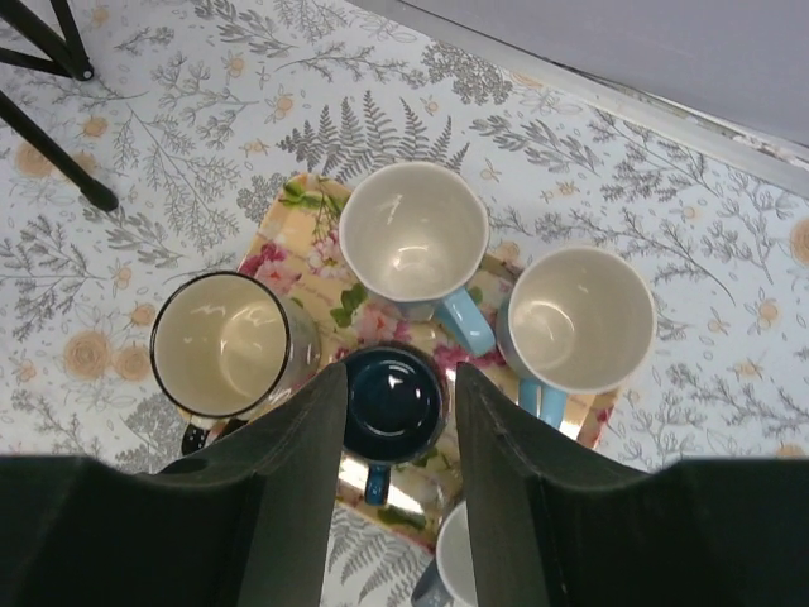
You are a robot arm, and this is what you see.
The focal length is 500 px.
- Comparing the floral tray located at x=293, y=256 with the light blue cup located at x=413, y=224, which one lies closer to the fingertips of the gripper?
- the light blue cup
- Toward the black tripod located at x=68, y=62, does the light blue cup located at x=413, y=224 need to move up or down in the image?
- up
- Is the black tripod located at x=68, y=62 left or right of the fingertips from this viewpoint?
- left
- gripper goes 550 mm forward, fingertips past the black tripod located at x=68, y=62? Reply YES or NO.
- YES
